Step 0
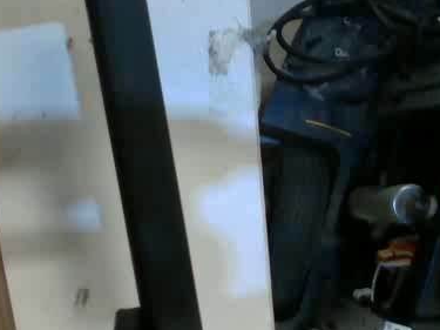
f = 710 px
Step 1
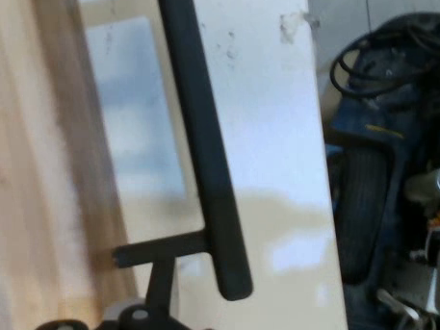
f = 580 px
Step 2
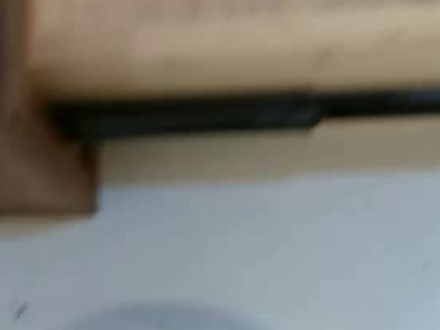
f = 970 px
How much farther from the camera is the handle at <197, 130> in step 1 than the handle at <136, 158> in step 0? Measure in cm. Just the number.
7.9
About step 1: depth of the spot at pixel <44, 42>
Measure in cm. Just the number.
20.3
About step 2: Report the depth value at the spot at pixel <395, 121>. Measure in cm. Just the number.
46.6
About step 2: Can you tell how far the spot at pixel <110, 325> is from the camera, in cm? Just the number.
44.9
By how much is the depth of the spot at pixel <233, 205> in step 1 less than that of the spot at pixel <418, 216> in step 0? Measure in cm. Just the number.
33.6
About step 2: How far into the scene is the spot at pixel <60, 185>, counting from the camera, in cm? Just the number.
42.2
